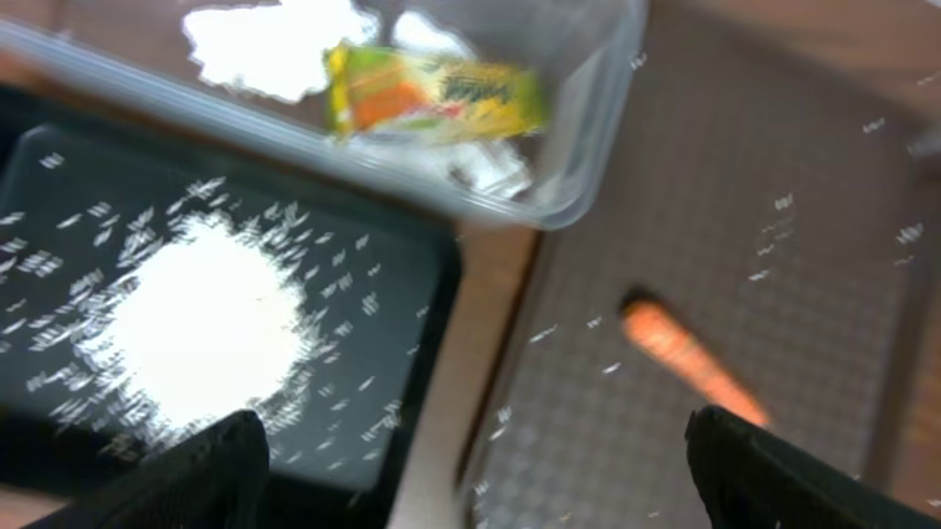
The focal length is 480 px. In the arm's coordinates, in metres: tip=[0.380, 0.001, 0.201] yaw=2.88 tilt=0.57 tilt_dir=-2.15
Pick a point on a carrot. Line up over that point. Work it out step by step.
Carrot: at (655, 331)
Spot straight below the gripper: (407, 345)
Offset right in the image ≈ 0.161 m
Offset up in the image ≈ 0.009 m
Image right, in the arm's axes = (cos(yaw), sin(yaw)) = (cos(2.88), sin(2.88)) = (-0.966, 0.259)
Image up, in the arm's axes = (-sin(yaw), cos(yaw)) = (-0.259, -0.966)
Move = offset right × image right + offset up × image up = 0.161 × (-0.966, 0.259) + 0.009 × (-0.259, -0.966) = (-0.158, 0.033) m
New position = tip + move = (0.380, 0.001) + (-0.158, 0.033) = (0.222, 0.034) m
Distance to move = √((-0.158)² + 0.033²) = 0.161 m
Lined up already (within 0.02 m)? 0.161 ≥ 0.02, so no
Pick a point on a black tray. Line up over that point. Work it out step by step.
Black tray: at (83, 160)
Spot straight below the gripper: (407, 345)
Offset right in the image ≈ -0.187 m
Offset up in the image ≈ 0.106 m
Image right, in the arm's axes = (cos(yaw), sin(yaw)) = (cos(2.88), sin(2.88)) = (-0.966, 0.259)
Image up, in the arm's axes = (-sin(yaw), cos(yaw)) = (-0.259, -0.966)
Move = offset right × image right + offset up × image up = -0.187 × (-0.966, 0.259) + 0.106 × (-0.259, -0.966) = (0.153, -0.151) m
New position = tip + move = (0.380, 0.001) + (0.153, -0.151) = (0.533, -0.150) m
Distance to move = √(0.153² + (-0.151)²) = 0.215 m
Lined up already (within 0.02 m)? 0.215 ≥ 0.02, so no
